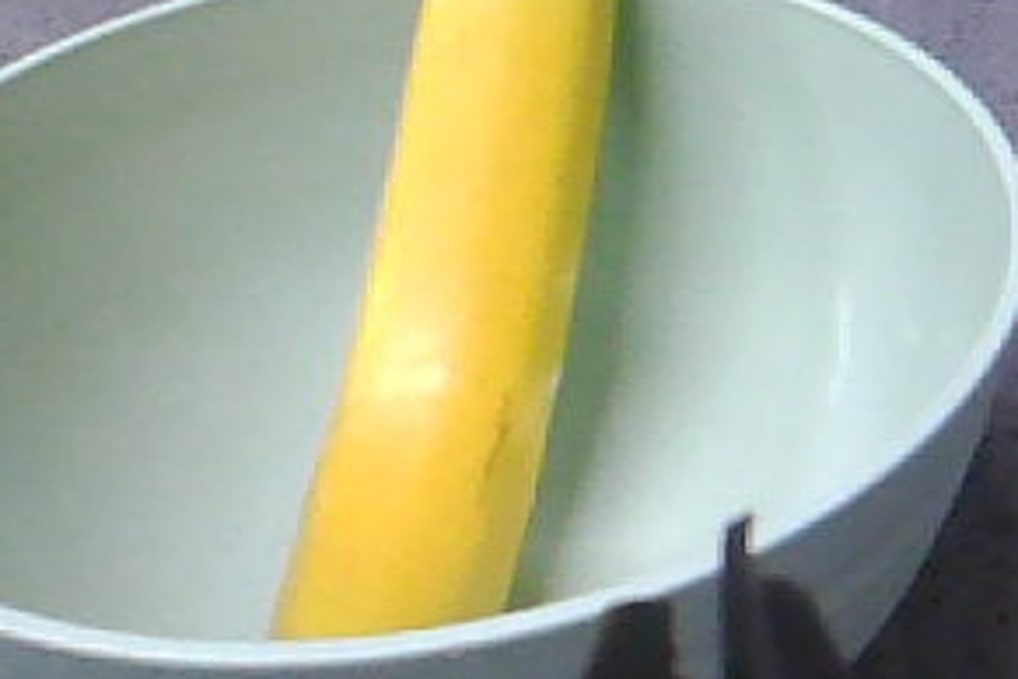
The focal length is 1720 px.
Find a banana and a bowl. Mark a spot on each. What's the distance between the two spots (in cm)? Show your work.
Banana: pixel (474, 260), depth: about 31.5 cm
Bowl: pixel (99, 334), depth: about 33.6 cm
Offset across the image: about 7.6 cm
Depth offset = 33.6 - 31.5 = 2.1 cm
Straight-line distance = sqrt(offset across the image^2 + depth offset^2) = sqrt(7.6^2 + 2.1^2) = 7.9 cm
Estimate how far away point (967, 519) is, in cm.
35.4
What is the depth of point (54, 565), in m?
0.299
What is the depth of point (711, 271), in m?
0.364
